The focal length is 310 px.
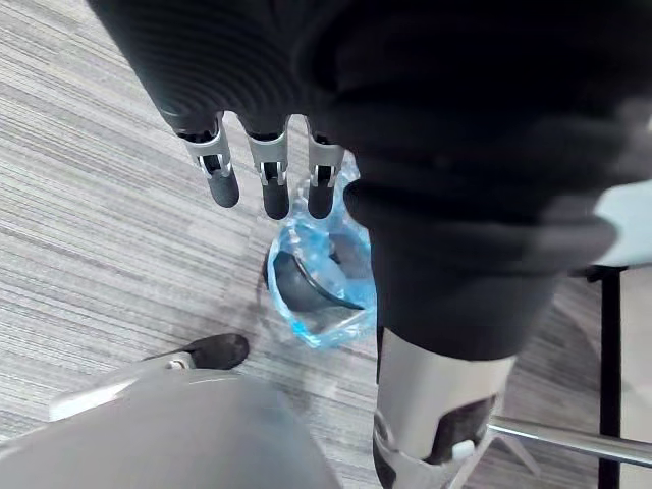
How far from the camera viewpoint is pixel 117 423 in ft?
0.582

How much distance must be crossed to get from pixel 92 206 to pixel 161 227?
112 mm

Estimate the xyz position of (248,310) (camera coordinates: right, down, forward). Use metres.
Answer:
(-0.165, 0.106, 0.594)

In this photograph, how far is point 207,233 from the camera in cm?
59.5

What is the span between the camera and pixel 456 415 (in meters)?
0.095

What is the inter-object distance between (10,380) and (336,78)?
0.654 metres

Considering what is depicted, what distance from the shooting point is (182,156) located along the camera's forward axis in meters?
0.609

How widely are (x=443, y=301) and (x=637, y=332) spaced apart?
1194 millimetres

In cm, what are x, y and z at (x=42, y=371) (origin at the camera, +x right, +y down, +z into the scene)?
(-44.2, 17.5, 46.4)

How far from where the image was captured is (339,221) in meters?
0.477

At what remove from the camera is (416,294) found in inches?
3.02

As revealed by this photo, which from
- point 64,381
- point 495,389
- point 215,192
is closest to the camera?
point 495,389

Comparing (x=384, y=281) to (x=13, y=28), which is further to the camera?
(x=13, y=28)

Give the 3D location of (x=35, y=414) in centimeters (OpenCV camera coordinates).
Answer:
(-44.2, 23.5, 45.0)

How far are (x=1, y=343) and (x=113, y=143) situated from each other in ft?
1.208

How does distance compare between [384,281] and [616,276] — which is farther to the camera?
[616,276]

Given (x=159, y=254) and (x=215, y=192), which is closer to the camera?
(x=215, y=192)

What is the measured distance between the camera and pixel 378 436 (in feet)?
0.397

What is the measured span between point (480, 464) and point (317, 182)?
2.685 ft

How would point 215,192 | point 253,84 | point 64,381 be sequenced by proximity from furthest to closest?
point 64,381
point 215,192
point 253,84

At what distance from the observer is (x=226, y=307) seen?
58.1 centimetres

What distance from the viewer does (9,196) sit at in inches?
19.35

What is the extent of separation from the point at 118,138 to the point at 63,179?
4.64 inches
